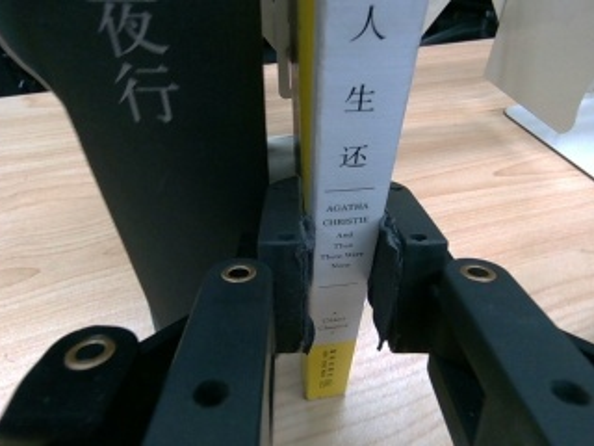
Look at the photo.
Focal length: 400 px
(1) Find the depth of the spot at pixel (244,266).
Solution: 7.6 centimetres.
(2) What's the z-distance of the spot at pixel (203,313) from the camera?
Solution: Close to 6.5 centimetres.
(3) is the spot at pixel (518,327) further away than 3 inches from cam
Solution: No.
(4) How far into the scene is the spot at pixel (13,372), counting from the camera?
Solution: Estimated at 14.8 centimetres.
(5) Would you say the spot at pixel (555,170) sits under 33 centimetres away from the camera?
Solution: Yes.
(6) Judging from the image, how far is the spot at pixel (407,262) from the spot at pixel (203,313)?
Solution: Close to 4.0 centimetres.
